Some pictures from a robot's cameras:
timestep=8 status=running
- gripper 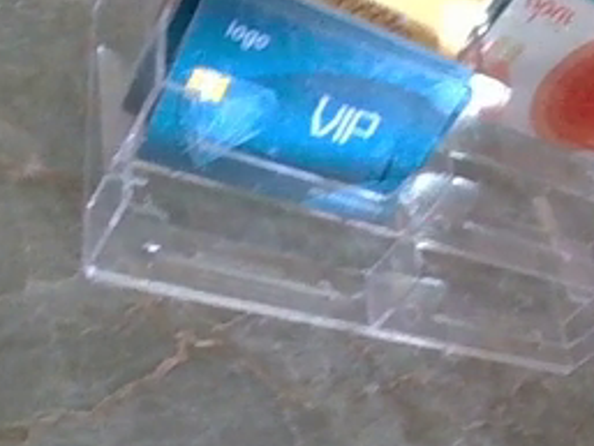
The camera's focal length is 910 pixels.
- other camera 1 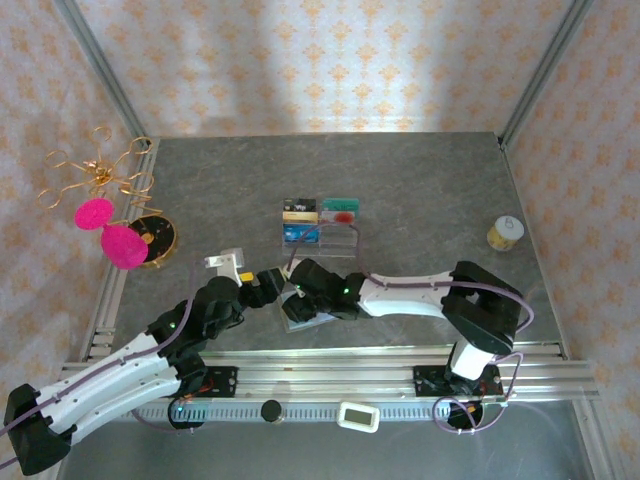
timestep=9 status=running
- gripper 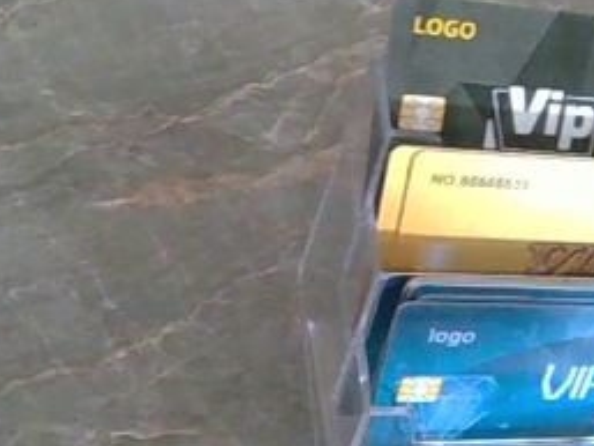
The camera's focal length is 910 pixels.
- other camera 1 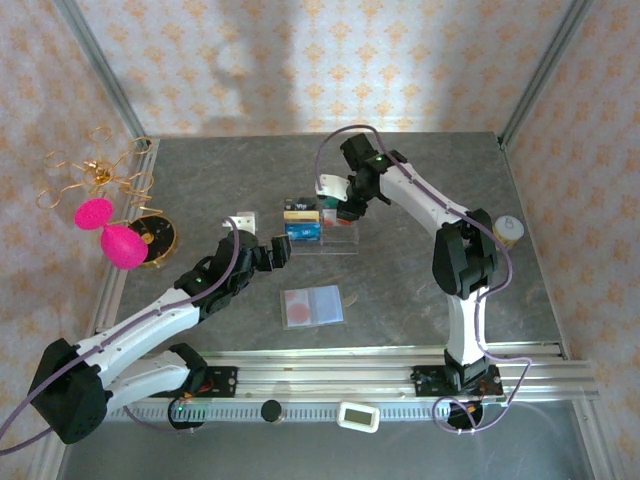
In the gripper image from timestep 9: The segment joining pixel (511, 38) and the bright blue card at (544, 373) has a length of 8.3 cm.
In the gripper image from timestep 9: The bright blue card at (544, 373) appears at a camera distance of 22.6 cm.
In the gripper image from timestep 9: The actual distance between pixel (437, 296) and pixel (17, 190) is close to 15.0 cm.
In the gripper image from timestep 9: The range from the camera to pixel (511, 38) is 21.9 cm.
